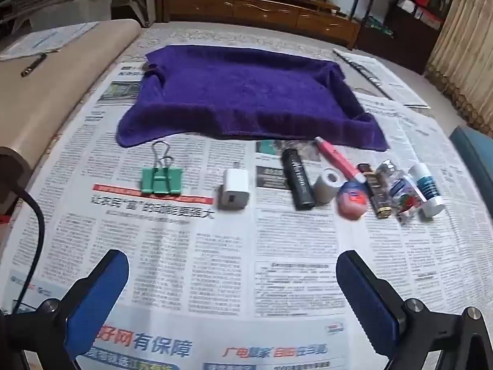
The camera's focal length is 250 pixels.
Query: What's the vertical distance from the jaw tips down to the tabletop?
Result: 8.8 cm.
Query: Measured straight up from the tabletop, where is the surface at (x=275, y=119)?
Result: 2.8 cm.
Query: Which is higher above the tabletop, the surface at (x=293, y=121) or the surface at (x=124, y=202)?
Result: The surface at (x=293, y=121).
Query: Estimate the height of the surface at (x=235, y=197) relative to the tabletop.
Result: 1.5 cm.
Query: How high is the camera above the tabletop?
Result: 21.2 cm.
